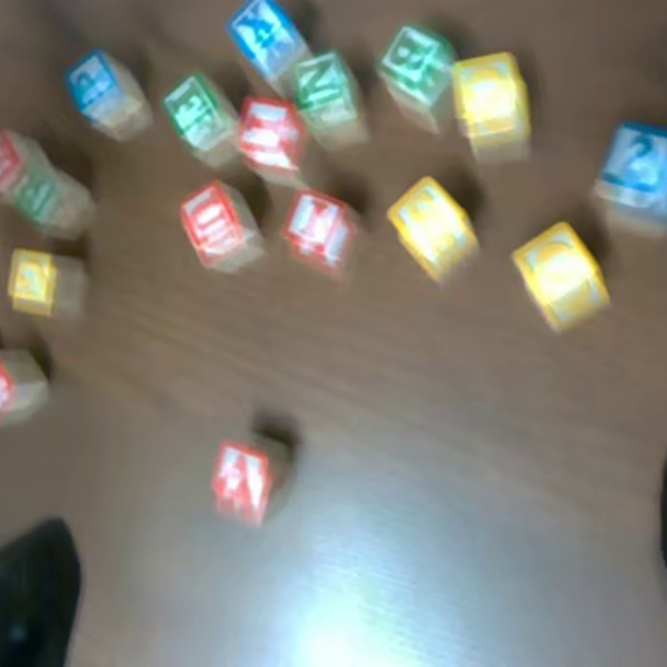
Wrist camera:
If this photo were printed on thin paper and held up to a light, would the block at pixel [428, 221] look to the right or left of the red-faced cube at pixel [317, 232] when seen from the front?

Right.

Would shifting the red-faced cube at pixel [317, 232] to the left, in the camera's view, reduce its clearance from the block at pixel [428, 221]?

No.

